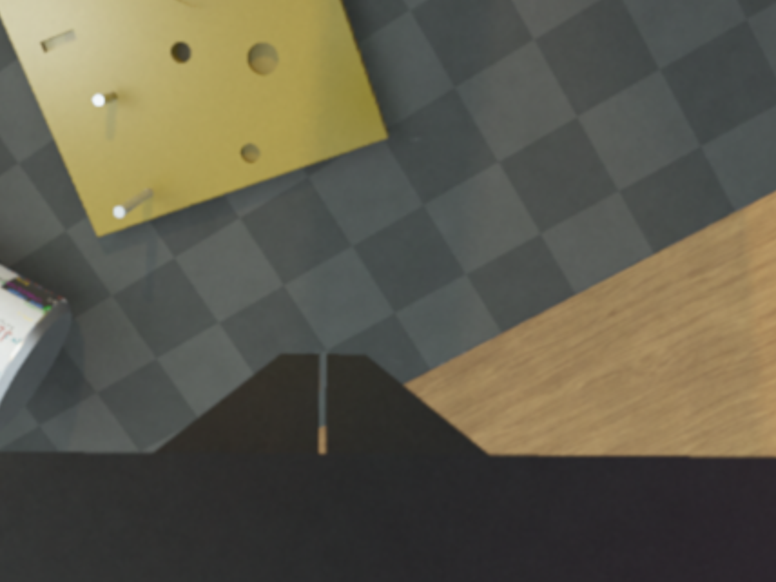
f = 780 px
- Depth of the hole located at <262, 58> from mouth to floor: 0.6 cm
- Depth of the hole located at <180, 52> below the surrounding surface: 1.0 cm
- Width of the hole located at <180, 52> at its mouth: 1.0 cm
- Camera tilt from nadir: 20°
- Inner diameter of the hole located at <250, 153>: 0.9 cm
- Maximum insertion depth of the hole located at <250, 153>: 0.5 cm
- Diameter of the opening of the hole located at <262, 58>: 1.5 cm
